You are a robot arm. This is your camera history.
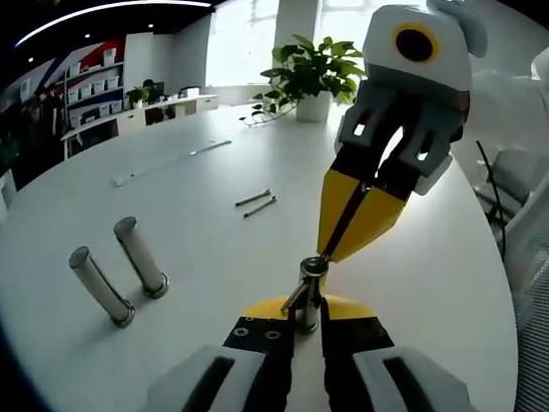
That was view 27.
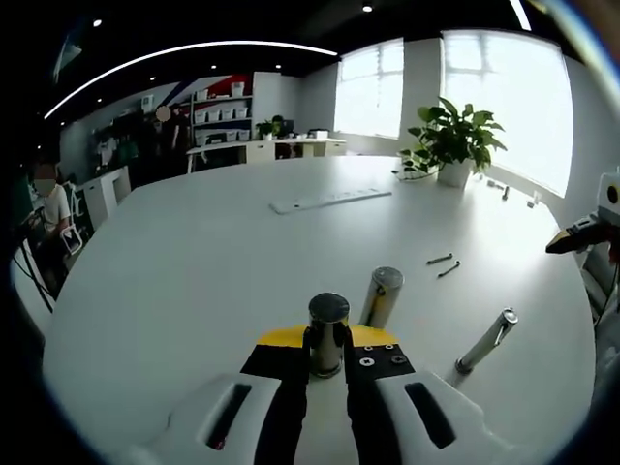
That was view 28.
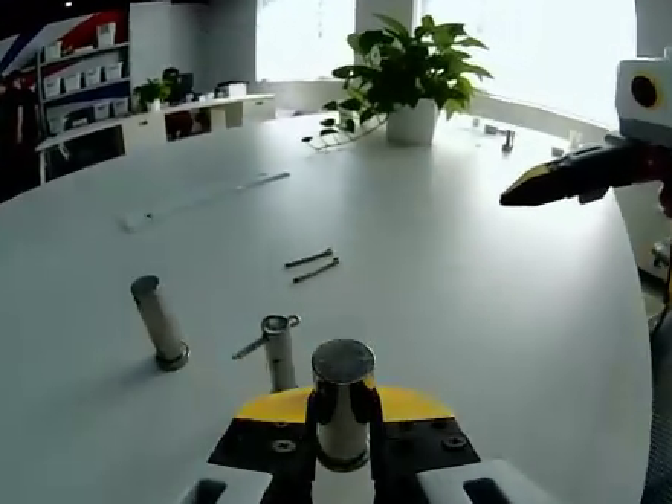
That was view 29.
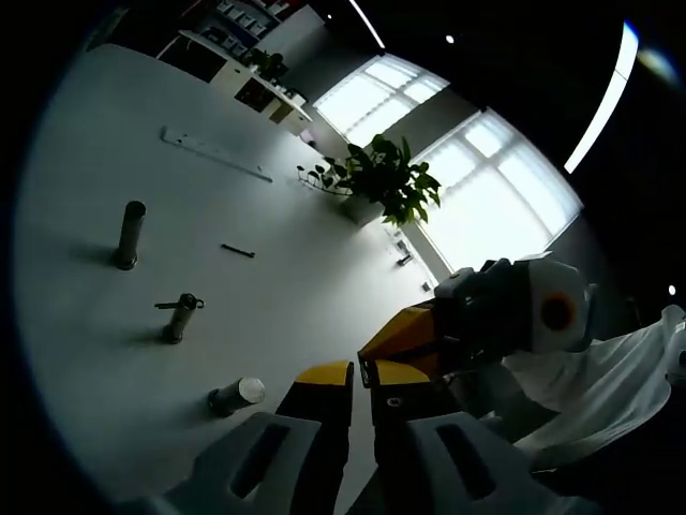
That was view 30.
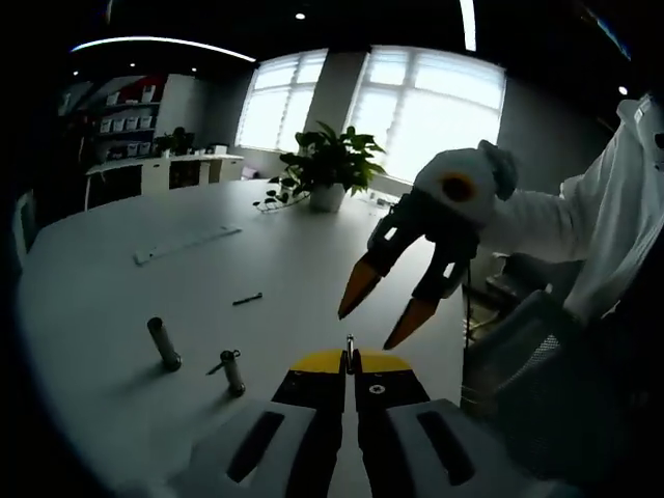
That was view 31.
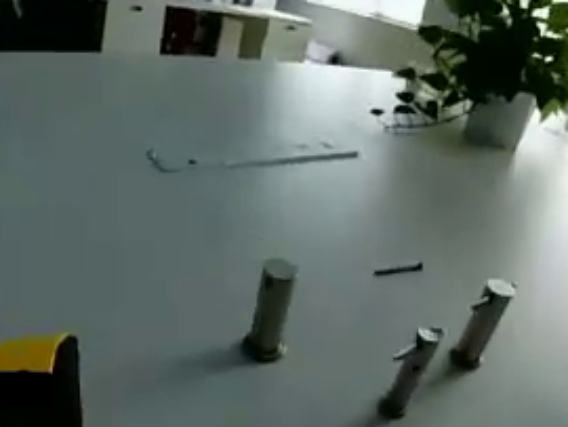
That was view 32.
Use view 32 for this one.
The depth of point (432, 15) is 2709mm.
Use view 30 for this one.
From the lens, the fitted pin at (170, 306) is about 109mm away.
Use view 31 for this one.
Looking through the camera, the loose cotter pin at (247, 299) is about 310mm away.
